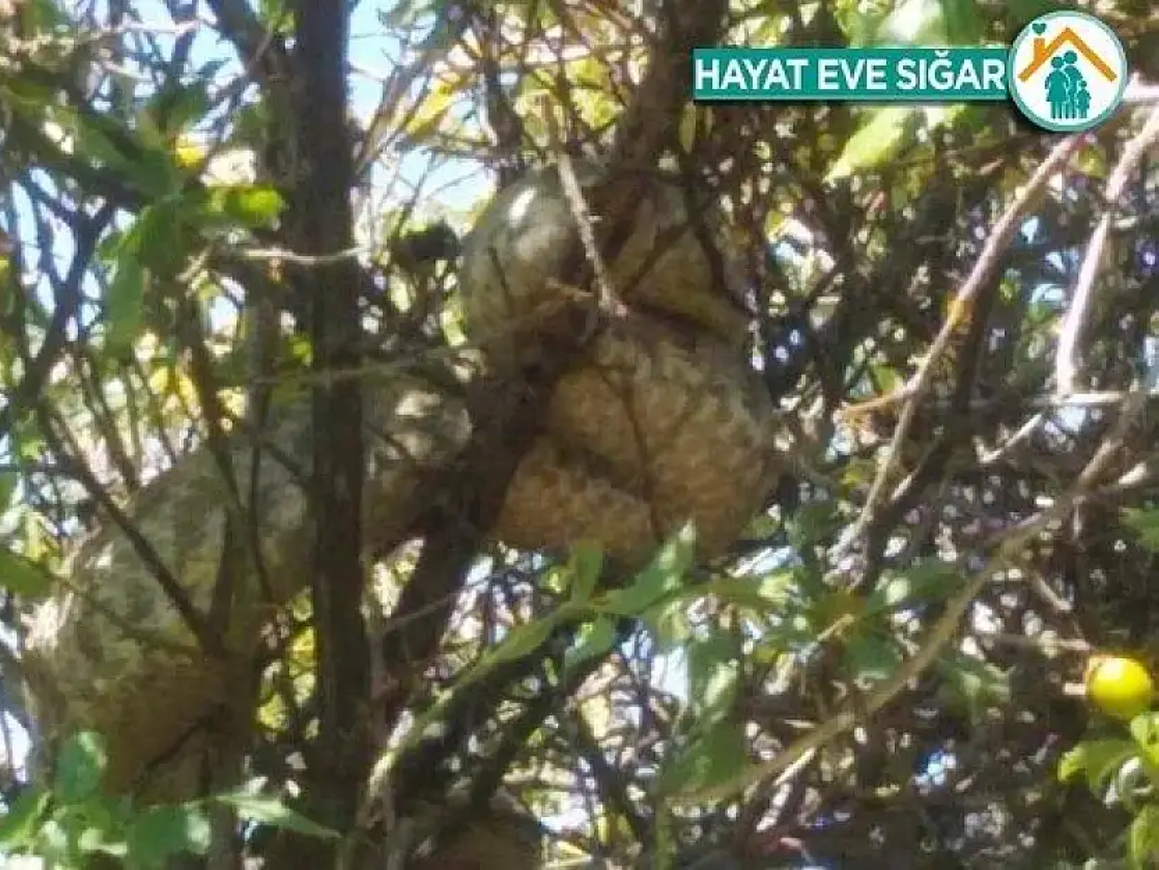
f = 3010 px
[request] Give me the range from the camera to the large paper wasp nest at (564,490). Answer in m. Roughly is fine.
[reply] 1.6
